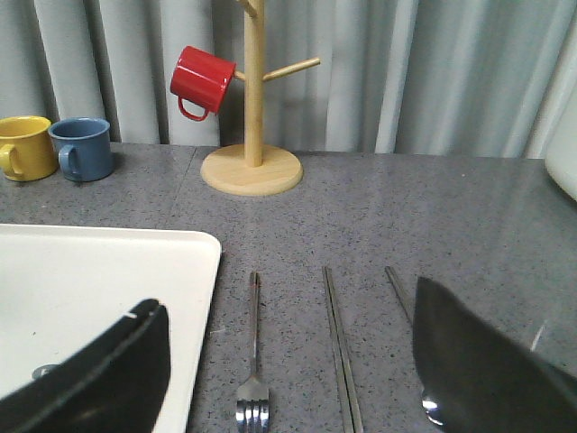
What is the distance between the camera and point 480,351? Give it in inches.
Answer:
3.3 in
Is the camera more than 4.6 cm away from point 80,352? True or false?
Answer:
true
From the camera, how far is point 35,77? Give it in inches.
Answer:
27.4 in
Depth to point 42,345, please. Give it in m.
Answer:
0.375 m
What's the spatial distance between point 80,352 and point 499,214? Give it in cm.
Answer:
59.7 cm
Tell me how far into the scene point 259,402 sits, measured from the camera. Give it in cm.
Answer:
33.3 cm
